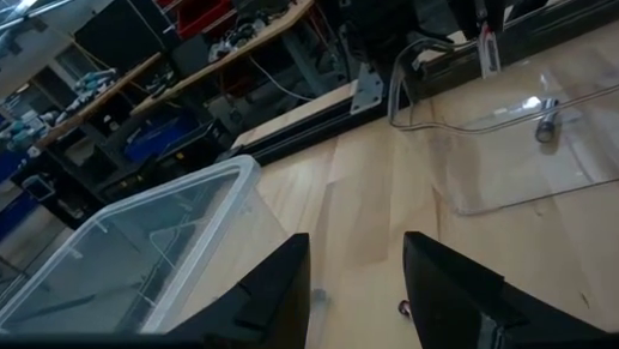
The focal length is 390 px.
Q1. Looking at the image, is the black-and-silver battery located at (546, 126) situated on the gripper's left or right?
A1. Right.

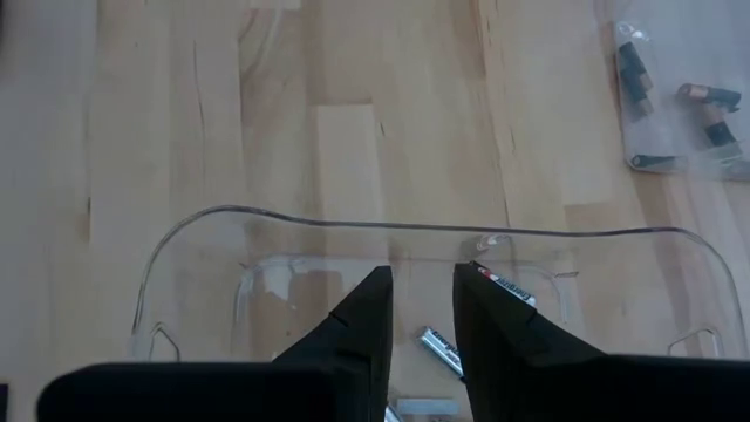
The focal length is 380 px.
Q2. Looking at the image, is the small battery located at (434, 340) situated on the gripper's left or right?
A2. Right.

